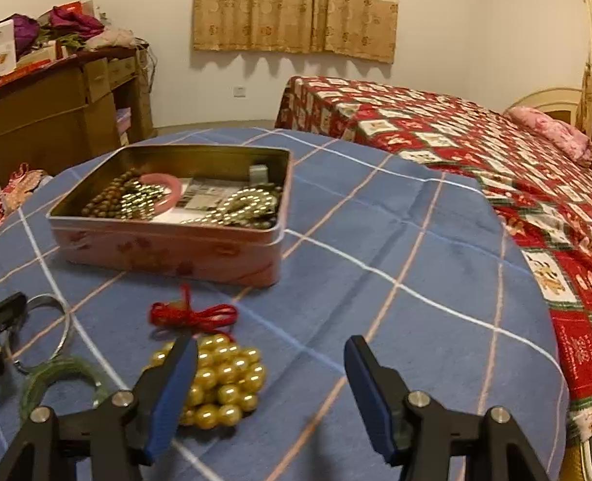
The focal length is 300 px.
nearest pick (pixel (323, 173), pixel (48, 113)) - pixel (323, 173)
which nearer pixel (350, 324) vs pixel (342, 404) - pixel (342, 404)
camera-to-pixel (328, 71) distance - 2.08 metres
